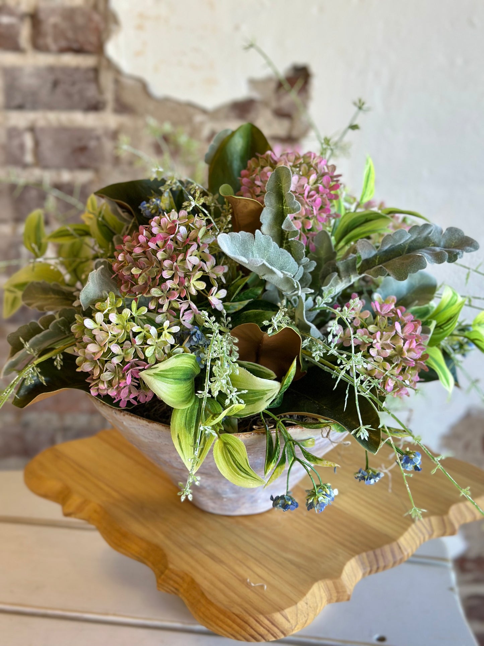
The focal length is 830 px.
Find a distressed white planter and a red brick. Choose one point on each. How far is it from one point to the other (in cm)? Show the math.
Distressed white planter: at (208, 471), depth ≈ 93.1 cm
Red brick: at (52, 88), depth ≈ 159.4 cm
Offset across the image ≈ 70.0 cm
Depth offset = 159.4 - 93.1 = 66.3 cm
Distance = sqrt(offset across the image^2 + depth offset^2) = sqrt(70.0^2 + 66.3^2) = 96.4 cm
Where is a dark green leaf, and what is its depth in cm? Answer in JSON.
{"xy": [330, 405], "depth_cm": 85.5}
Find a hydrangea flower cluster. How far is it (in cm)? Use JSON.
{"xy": [170, 263], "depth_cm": 79.8}
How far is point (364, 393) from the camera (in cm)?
82.5
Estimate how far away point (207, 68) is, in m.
1.59
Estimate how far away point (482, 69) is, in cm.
150.1
